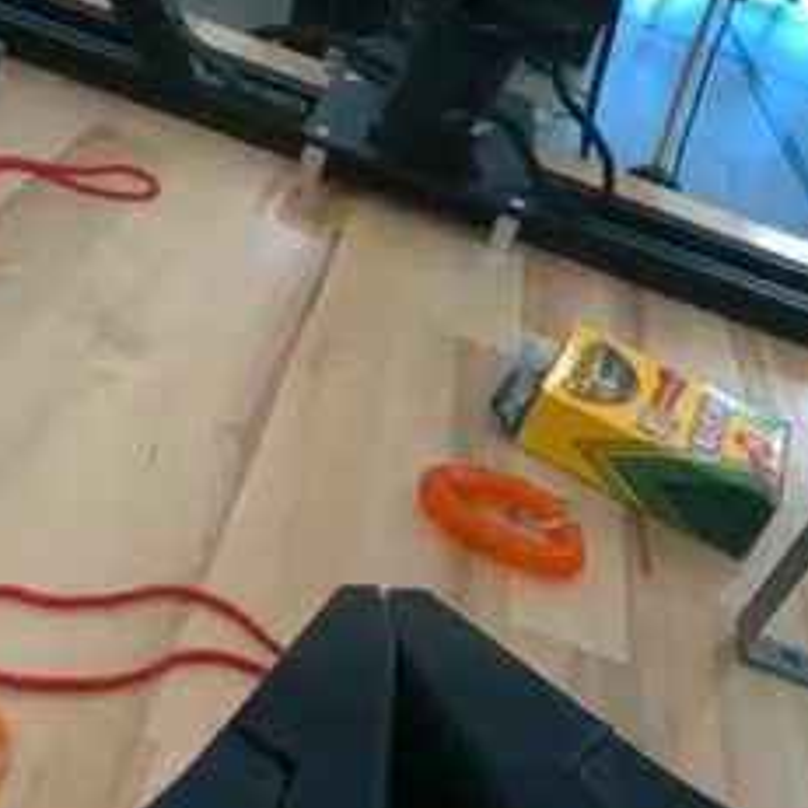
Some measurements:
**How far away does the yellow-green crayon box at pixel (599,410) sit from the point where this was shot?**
42.8 centimeters.

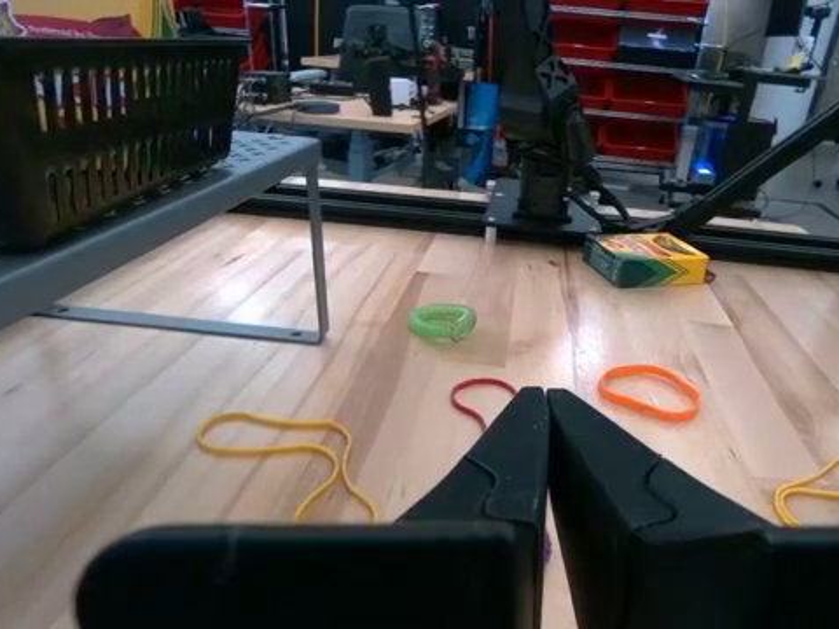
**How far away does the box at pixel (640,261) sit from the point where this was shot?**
52.0 centimeters.

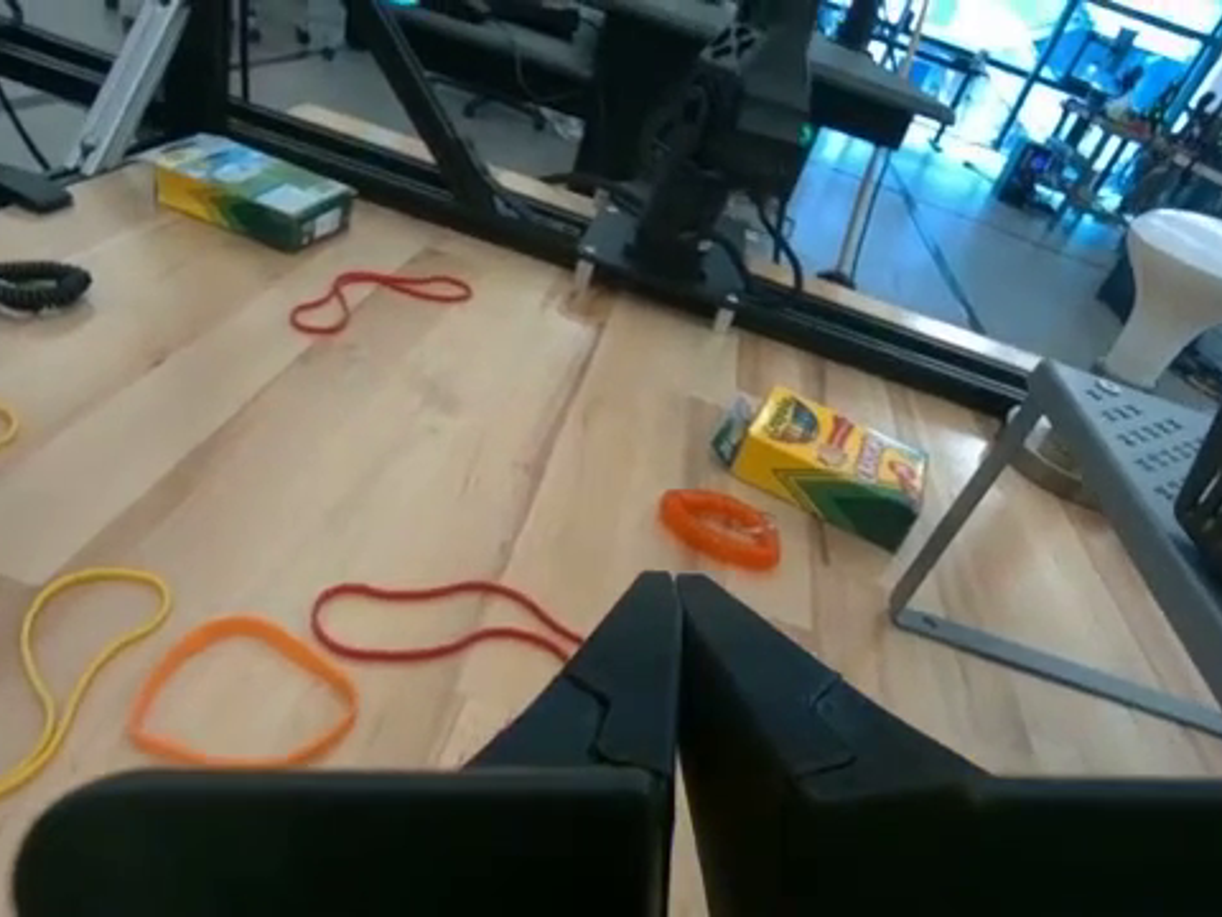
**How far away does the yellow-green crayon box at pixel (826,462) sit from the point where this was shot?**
43.0 centimeters.

